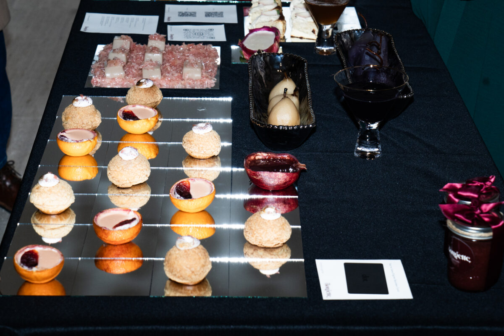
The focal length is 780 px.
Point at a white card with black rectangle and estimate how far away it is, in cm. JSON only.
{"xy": [362, 280], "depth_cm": 111.1}
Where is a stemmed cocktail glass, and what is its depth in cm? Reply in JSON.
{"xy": [370, 101], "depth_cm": 125.9}
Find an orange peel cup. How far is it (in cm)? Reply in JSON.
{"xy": [37, 273], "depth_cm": 106.2}
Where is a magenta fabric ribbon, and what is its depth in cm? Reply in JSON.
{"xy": [471, 190], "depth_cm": 106.2}
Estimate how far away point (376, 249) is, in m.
1.169
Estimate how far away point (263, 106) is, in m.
1.445
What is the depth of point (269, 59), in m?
1.524
